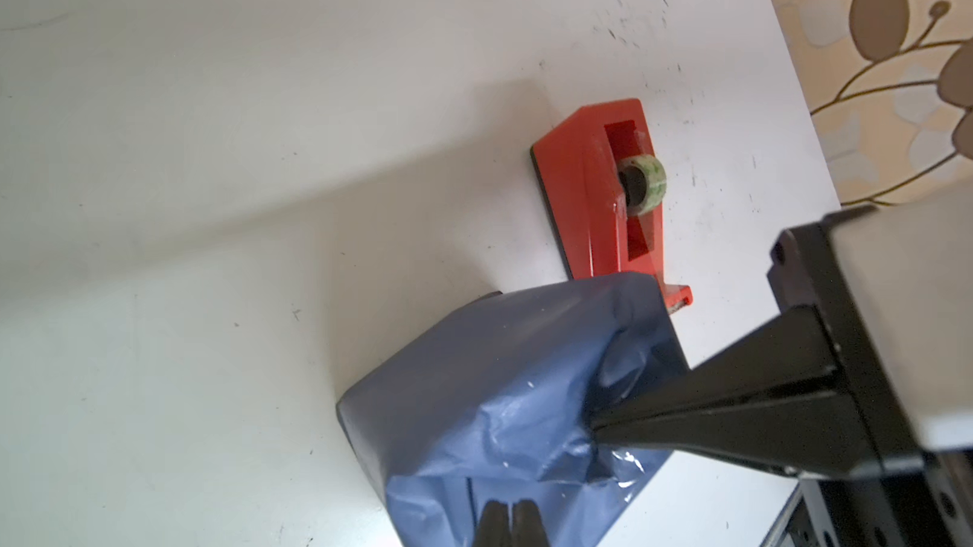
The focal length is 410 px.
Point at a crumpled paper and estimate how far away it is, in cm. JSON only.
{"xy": [484, 396], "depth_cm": 14.1}
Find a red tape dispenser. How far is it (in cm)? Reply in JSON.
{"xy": [599, 201], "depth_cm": 27.6}
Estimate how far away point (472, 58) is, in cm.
30.1
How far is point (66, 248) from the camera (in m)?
0.186
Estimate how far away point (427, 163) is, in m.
0.275
